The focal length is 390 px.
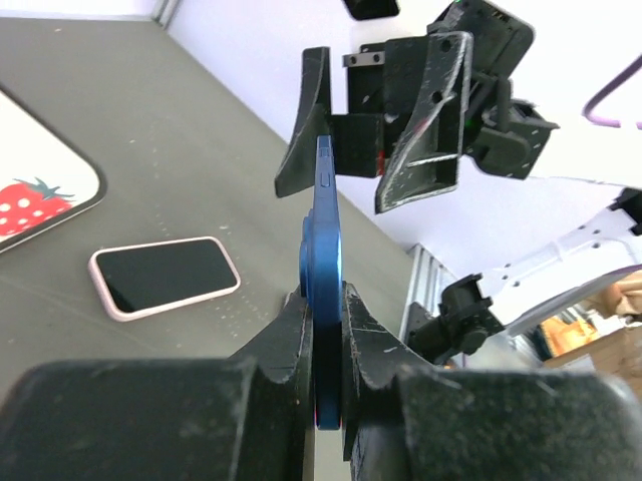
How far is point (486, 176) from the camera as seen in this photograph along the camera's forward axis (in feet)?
2.573

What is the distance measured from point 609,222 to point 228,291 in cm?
46.8

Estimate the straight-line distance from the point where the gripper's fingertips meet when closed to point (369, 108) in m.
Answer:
0.209

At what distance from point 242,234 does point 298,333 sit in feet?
1.511

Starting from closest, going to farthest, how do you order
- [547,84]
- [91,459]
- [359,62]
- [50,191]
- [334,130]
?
[91,459], [359,62], [334,130], [50,191], [547,84]

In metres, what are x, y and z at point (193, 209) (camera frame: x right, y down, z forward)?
(-0.173, -0.041, 0.509)

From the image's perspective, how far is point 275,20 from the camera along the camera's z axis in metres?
0.749

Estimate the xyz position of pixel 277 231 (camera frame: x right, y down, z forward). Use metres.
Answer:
(-0.074, -0.014, 0.594)

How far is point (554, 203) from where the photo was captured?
0.767 m

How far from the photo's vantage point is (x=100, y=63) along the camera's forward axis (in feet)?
1.884

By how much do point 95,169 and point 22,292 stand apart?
0.533 ft

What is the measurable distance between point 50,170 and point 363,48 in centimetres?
33.8

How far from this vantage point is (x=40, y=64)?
495mm

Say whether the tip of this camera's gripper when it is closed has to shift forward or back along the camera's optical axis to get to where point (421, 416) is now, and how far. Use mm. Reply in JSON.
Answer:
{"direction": "back", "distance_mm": 118}

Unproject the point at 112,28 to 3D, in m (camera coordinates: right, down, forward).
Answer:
(-0.359, -0.358, 0.651)

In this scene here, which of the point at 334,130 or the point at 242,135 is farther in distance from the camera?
the point at 242,135

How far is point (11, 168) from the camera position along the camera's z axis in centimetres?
37.6

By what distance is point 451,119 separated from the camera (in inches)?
10.22

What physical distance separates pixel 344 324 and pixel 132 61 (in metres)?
0.694

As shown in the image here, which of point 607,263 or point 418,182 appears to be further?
point 607,263

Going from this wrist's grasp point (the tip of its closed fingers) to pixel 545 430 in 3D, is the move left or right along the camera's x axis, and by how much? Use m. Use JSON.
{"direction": "right", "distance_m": 0.016}

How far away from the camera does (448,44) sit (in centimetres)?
24.1

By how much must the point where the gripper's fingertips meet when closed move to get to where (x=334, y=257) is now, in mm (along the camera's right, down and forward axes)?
(1, -15, -44)

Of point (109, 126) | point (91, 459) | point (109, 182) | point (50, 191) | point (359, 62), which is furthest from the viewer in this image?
point (109, 126)

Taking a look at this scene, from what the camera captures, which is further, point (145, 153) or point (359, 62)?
point (145, 153)

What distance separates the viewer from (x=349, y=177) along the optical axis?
84.0 cm

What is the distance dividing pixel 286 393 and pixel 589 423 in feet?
0.098
